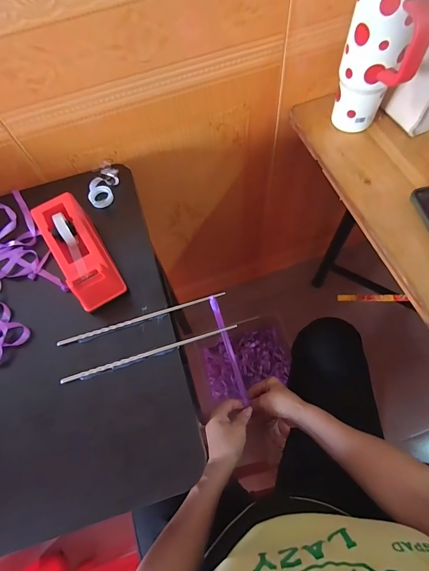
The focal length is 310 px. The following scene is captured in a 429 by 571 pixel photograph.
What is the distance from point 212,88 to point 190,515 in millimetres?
648

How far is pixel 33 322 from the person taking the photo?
42.2 cm

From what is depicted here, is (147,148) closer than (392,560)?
No

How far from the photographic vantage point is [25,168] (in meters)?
0.532

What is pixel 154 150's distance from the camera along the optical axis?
1.912 feet

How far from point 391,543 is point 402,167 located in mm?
514

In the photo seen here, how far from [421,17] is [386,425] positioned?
1091 millimetres

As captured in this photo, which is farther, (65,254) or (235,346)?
(235,346)

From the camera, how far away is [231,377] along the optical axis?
0.989 m

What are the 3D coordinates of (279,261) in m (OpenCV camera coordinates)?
(0.253, -0.094, 1.181)

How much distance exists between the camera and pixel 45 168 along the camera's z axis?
54.1 centimetres

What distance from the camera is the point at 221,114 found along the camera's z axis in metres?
0.560

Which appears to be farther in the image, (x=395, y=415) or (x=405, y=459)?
(x=395, y=415)

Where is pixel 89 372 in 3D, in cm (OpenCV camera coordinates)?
(-15.4, 10.7, 37.5)

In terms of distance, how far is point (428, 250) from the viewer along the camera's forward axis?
43.3cm

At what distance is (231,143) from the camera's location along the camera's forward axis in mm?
626

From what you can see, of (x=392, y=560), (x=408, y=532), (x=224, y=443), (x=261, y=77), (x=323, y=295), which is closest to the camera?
(x=392, y=560)

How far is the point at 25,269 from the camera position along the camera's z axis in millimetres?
451

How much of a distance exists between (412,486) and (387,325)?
0.712m

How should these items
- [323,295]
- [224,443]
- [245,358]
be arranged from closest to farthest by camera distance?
[224,443] → [245,358] → [323,295]

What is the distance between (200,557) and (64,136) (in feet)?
2.099

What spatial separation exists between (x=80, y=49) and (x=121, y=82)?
0.068m

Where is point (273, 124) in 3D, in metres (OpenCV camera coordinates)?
(0.119, -0.326, 0.616)
